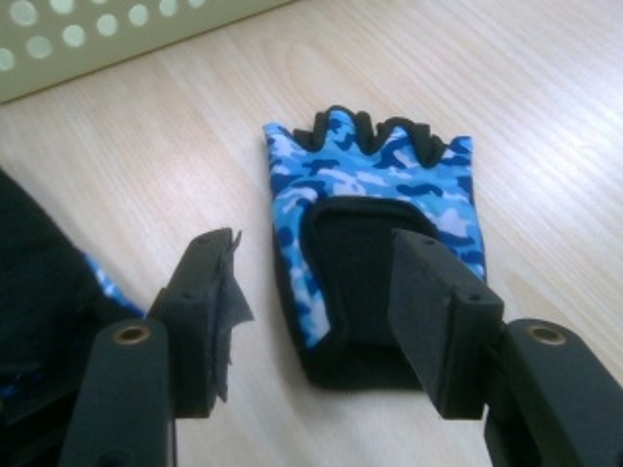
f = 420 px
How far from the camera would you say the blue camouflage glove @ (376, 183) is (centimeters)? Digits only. 17.3
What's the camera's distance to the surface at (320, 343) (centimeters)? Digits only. 12.6
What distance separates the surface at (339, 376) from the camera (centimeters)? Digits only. 13.0
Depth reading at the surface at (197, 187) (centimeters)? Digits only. 17.2
